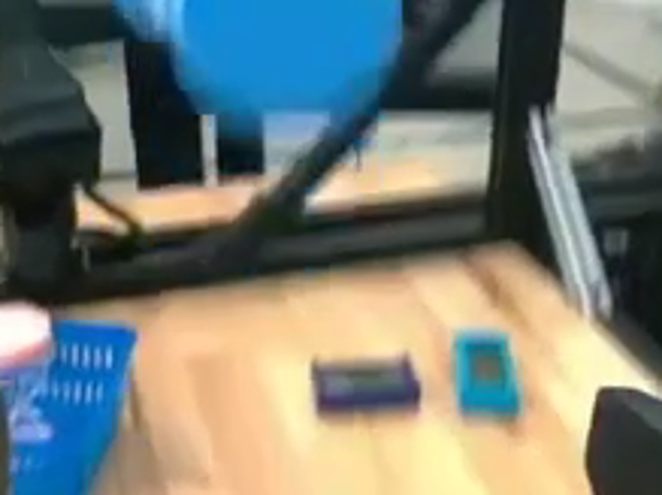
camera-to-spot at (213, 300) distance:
706 mm.
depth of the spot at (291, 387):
614 mm.
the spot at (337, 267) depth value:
750 mm.
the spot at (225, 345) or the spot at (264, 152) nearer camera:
The spot at (225, 345).
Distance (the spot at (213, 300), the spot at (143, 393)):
120 mm.
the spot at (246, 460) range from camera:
553 mm.
